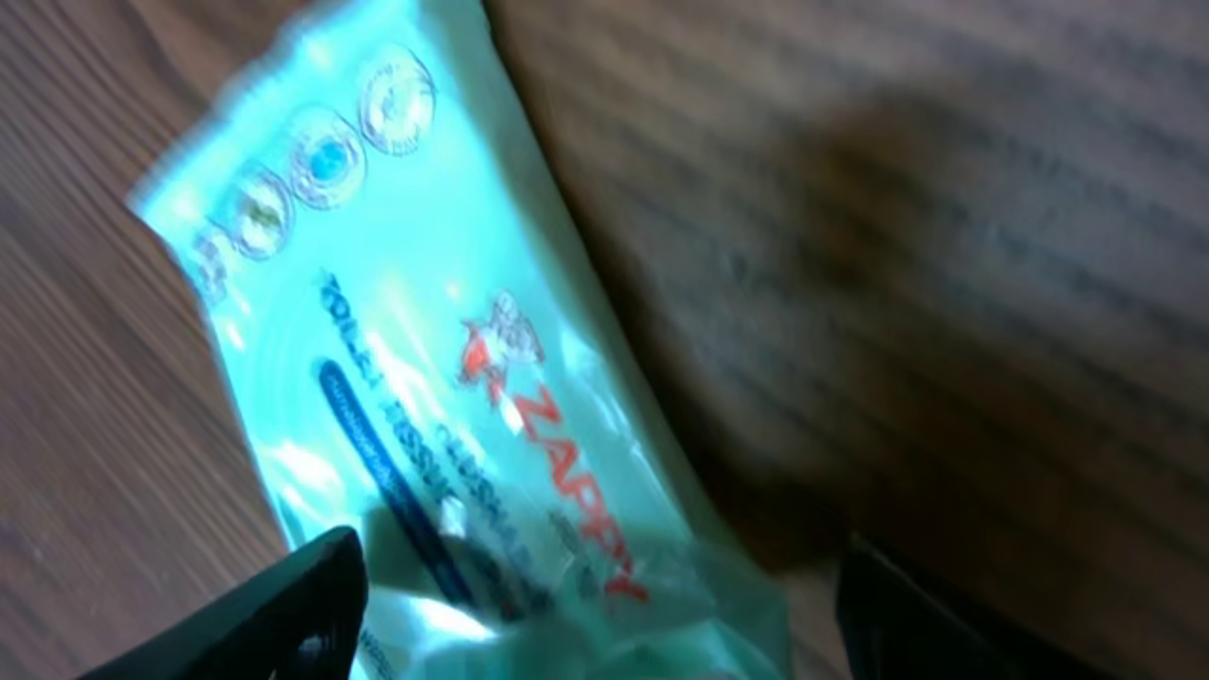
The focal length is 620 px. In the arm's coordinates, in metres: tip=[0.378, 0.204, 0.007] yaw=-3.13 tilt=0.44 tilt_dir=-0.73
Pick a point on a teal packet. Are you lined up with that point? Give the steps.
Teal packet: at (456, 427)
Spot straight below the gripper: (597, 562)
Offset right in the image ≈ -0.019 m
Offset up in the image ≈ 0.022 m
Image right, in the arm's axes = (cos(yaw), sin(yaw)) = (cos(-3.13), sin(-3.13)) = (-1.000, -0.012)
Image up, in the arm's axes = (-sin(yaw), cos(yaw)) = (0.012, -1.000)
Move = offset right · image right + offset up · image up = -0.019 · (-1.000, -0.012) + 0.022 · (0.012, -1.000) = (0.019, -0.022) m
Goal = tip + move = (0.378, 0.204) + (0.019, -0.022) = (0.397, 0.182) m
Distance to move = √(0.019² + (-0.022)²) = 0.029 m
Lined up (within 0.02 m)? 0.029 ≥ 0.02, so no
